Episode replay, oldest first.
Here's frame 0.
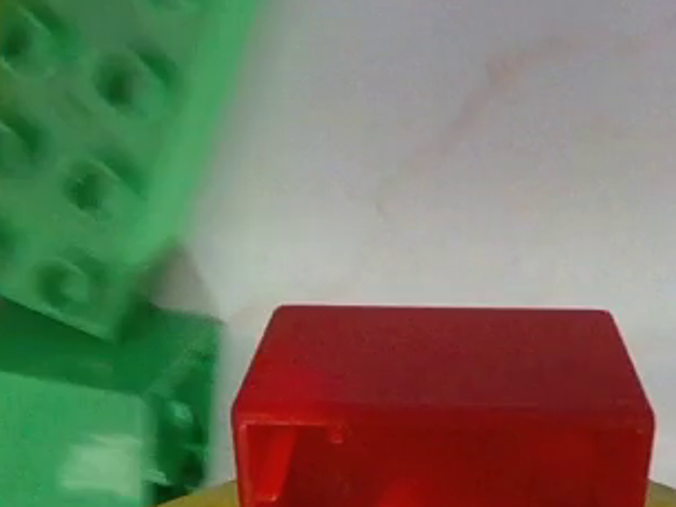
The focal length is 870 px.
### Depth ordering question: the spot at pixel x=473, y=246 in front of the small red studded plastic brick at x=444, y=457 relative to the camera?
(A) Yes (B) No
B

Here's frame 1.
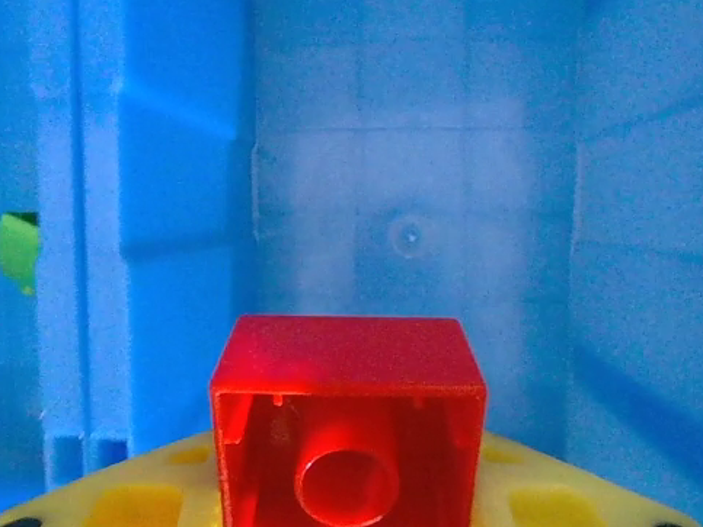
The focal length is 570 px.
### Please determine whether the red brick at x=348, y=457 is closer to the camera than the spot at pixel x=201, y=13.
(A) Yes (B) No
A

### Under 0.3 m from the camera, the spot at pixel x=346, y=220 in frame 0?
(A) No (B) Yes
B

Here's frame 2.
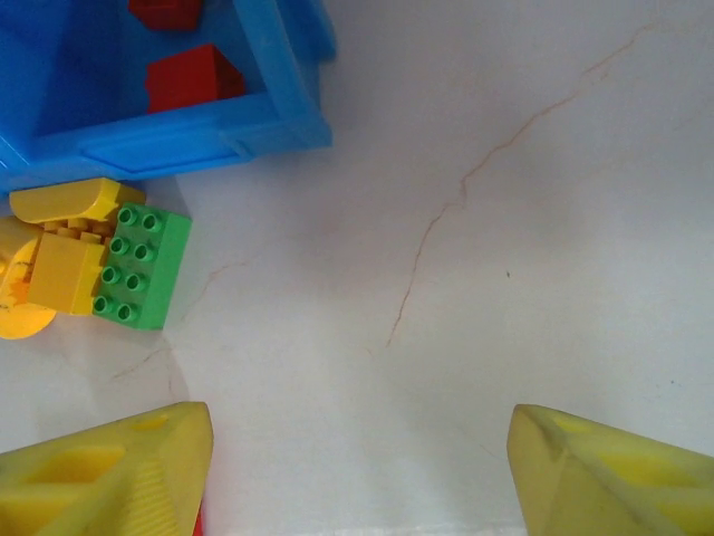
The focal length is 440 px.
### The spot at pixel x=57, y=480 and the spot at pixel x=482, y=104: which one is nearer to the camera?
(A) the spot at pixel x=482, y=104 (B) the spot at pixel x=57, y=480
B

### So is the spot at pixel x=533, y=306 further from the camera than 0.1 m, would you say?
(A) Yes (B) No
A

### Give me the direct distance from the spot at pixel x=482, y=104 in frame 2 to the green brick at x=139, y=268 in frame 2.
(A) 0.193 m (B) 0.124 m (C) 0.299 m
A

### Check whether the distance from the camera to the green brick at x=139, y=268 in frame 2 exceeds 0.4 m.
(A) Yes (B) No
B

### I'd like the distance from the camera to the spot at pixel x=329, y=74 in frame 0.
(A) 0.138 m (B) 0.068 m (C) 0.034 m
A

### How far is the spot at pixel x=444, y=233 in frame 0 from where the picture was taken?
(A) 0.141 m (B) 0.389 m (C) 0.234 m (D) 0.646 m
A

